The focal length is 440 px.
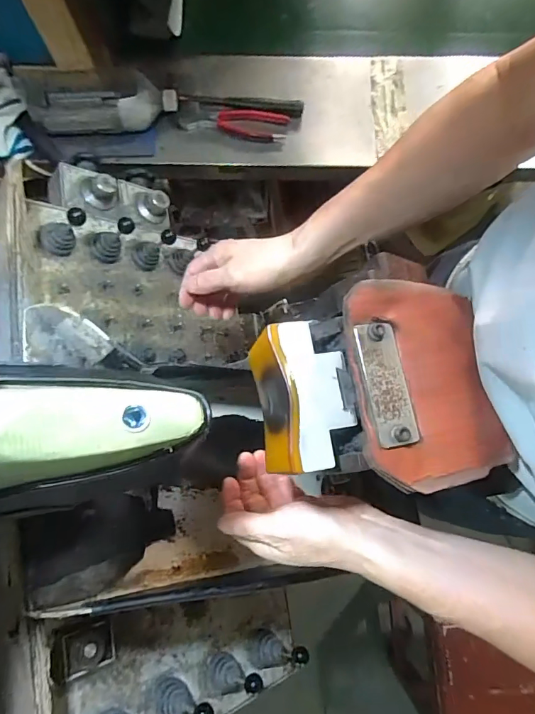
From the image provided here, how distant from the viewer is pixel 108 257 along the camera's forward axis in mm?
602

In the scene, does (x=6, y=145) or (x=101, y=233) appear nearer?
(x=101, y=233)

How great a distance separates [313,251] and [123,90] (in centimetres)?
57.5

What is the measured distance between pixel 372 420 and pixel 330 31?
0.887 meters

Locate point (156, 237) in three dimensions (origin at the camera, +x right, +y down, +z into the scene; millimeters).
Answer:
(-170, -183, 680)

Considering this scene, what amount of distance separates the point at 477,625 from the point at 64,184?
2.202ft

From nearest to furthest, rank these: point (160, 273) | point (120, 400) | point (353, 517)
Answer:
point (120, 400), point (353, 517), point (160, 273)

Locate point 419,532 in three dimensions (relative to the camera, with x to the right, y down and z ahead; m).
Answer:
(0.122, 0.141, 0.355)

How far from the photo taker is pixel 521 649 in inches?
12.16

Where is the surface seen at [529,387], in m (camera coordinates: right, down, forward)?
(0.161, 0.019, 0.273)

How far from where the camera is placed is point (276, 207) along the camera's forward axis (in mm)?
1088

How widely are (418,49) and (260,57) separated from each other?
13.04 inches

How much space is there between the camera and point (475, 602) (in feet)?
1.042

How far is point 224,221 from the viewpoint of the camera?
43.08 inches

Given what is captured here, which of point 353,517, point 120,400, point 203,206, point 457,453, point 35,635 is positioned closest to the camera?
point 120,400

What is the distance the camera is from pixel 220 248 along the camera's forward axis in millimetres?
443

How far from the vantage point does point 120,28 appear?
0.806m

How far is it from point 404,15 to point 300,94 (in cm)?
31.9

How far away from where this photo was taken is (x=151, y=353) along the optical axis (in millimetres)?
612

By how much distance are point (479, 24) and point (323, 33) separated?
0.324 metres

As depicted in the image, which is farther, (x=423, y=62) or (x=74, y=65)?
(x=423, y=62)

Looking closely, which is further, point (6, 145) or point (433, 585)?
point (6, 145)

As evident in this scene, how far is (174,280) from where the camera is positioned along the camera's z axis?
673 mm
